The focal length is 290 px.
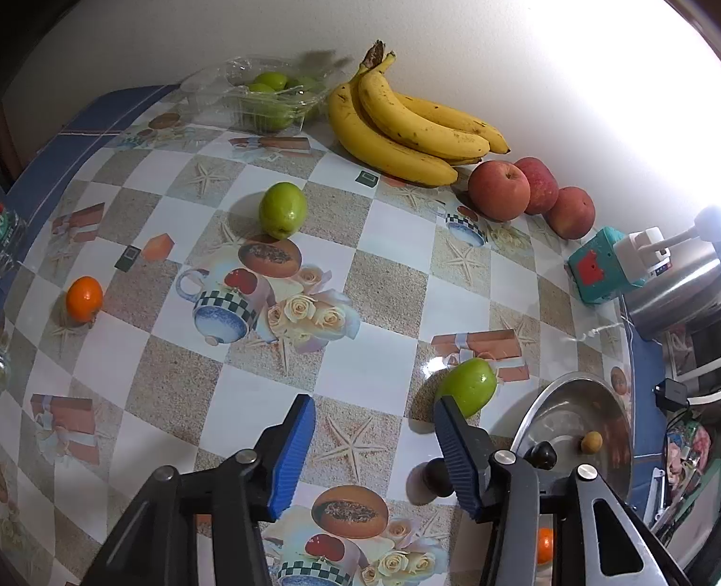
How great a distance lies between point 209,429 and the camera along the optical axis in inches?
6.31

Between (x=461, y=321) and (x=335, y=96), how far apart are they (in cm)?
27.3

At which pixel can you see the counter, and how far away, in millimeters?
(381, 294), 235 millimeters

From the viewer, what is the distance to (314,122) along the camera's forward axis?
0.327m

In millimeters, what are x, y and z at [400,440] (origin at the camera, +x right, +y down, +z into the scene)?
(28, 105, 186)

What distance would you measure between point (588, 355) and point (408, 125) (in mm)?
331

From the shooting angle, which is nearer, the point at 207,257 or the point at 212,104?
the point at 207,257

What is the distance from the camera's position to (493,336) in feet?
0.796

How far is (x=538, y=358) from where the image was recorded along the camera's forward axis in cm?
24.3

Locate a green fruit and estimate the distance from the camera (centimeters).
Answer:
(471, 386), 18.0 centimeters

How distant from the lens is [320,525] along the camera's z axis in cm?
14.6

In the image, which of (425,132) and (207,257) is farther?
(425,132)

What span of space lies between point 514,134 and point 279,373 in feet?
1.399

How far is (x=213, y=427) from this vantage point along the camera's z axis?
0.162m

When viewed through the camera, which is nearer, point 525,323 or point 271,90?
point 525,323

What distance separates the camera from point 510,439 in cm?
20.2

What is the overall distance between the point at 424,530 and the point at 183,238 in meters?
0.305

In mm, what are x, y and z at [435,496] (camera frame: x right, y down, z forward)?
(55, 148, 171)

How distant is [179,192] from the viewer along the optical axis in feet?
0.768
